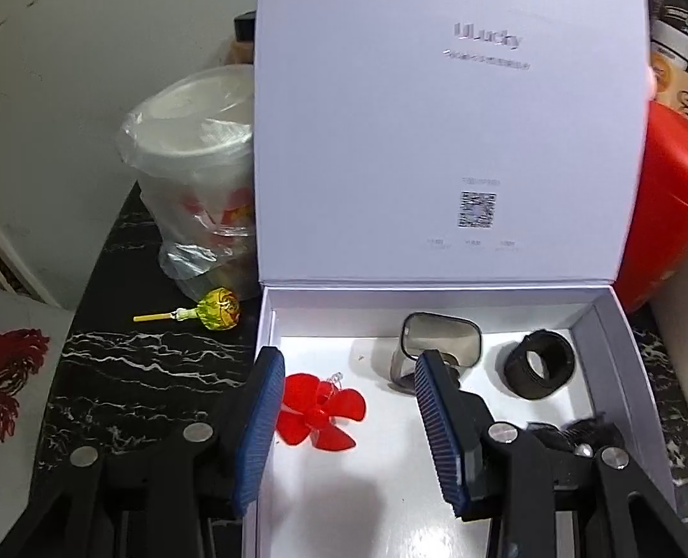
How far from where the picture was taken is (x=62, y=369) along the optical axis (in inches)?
8.97

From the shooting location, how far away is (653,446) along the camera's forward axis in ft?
0.522

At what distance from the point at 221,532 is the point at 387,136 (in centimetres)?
23.0

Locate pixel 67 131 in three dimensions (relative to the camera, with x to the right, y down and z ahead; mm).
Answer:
(-351, -181, 379)

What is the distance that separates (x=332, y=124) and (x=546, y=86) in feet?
0.373

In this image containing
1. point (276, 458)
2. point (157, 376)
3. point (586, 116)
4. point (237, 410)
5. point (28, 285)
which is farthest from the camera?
point (28, 285)

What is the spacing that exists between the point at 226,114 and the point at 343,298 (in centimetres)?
11.5

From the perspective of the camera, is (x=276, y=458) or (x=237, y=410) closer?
(x=237, y=410)

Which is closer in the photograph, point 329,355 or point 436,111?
point 436,111

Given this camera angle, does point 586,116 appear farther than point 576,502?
Yes

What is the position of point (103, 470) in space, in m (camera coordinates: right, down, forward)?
(-0.050, 0.041, 0.063)

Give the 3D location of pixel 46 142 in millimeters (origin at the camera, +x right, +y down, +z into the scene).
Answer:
(-399, -176, 387)

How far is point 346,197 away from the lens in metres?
0.189

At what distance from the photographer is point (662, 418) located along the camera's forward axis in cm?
21.6

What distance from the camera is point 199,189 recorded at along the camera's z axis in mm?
188

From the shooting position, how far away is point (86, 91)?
0.340 meters

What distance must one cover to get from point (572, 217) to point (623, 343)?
0.090 m

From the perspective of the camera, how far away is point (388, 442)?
0.214 meters

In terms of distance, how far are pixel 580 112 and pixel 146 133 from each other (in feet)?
0.751

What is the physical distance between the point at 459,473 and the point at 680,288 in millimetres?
307

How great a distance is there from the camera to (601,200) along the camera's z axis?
0.191 m

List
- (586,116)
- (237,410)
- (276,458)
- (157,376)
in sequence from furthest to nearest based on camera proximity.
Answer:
(157,376), (276,458), (586,116), (237,410)

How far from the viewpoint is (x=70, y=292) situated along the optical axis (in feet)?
2.207
